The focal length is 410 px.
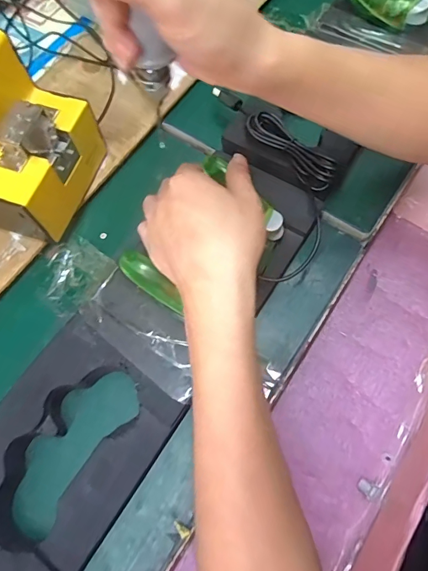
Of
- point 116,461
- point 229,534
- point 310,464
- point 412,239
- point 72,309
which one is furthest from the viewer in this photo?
point 412,239

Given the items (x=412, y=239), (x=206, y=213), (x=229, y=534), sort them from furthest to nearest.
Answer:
(x=412, y=239) > (x=206, y=213) > (x=229, y=534)

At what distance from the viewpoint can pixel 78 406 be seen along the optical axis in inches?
14.75

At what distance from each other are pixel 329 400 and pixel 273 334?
12.3 centimetres

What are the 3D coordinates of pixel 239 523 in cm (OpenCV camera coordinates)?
(1.4, 12.8, 24.6)

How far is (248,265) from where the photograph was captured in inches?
10.76

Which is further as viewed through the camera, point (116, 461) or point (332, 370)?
point (332, 370)

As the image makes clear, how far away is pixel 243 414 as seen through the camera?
0.843 feet

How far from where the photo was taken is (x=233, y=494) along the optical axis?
25.0 centimetres

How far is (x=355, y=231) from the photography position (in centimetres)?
41.4

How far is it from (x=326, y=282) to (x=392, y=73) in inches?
7.37

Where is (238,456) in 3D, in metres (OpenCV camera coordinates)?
(0.014, 0.097, 0.256)

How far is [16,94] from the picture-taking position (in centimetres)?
34.8

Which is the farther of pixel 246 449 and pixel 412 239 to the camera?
pixel 412 239

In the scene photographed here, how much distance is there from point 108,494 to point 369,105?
1.137ft

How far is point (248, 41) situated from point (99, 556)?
0.372 meters

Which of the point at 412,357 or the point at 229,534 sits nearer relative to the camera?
the point at 229,534

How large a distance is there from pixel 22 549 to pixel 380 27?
1.983 feet

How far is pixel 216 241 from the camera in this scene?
0.277 m

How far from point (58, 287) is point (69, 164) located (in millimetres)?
121

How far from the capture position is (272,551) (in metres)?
0.251

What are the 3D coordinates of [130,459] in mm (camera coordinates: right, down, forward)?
(-64, 127, 330)

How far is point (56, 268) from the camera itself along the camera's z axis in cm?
41.5
